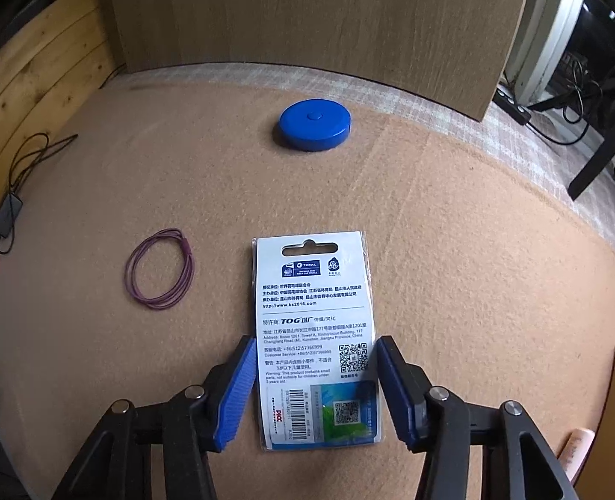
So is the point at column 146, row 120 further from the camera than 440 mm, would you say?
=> nope
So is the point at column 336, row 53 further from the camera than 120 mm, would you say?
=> yep
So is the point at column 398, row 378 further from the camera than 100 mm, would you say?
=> nope
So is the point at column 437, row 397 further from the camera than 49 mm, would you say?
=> yep
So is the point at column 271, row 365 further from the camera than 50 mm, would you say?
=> yep
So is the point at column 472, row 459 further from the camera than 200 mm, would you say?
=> nope
